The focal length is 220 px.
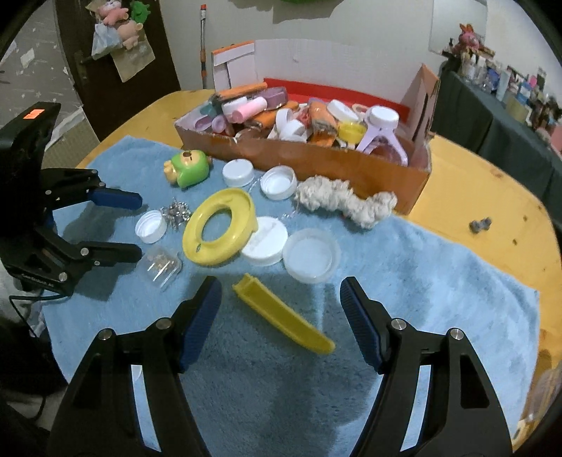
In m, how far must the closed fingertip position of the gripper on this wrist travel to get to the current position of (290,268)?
0.021

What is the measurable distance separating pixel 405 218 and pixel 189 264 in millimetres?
195

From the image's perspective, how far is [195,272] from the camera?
0.158 metres

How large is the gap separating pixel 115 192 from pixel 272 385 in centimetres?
21.1

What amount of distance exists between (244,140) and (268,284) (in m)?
0.128

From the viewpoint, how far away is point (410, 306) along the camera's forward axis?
126 millimetres

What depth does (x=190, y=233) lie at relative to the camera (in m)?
0.173

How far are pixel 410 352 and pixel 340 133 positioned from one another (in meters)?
0.204

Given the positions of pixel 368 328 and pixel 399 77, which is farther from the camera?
pixel 399 77

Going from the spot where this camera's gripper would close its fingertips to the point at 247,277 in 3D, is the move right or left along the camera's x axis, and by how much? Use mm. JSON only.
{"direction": "left", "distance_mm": 24}

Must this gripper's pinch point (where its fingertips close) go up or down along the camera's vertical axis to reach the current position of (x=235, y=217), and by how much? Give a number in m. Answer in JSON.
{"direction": "up", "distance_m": 0.042}

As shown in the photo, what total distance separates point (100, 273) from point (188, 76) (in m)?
1.746

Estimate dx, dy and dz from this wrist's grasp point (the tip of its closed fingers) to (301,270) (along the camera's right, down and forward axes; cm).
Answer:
(1.4, -0.4, 1.9)

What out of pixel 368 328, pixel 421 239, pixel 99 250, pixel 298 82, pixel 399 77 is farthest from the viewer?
pixel 298 82

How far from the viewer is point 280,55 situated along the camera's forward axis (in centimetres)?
28.3

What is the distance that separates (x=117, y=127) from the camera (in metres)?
1.065

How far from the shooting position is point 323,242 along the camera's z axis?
0.514ft

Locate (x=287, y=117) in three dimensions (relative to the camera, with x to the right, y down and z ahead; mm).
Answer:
(8, -112, 209)

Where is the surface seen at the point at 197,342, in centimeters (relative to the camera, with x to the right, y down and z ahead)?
(-3.5, 5.0, 7.7)

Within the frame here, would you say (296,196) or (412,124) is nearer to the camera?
(296,196)

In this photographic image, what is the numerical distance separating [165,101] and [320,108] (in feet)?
1.492

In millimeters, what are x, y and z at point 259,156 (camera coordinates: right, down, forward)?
(-20, -64, 200)

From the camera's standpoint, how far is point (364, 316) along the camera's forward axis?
0.268 feet

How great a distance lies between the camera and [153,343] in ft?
0.200

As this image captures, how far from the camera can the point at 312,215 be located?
0.596 feet

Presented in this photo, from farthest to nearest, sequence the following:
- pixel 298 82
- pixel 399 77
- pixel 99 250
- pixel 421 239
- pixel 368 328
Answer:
pixel 298 82
pixel 399 77
pixel 421 239
pixel 99 250
pixel 368 328

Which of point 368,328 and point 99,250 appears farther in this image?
point 99,250
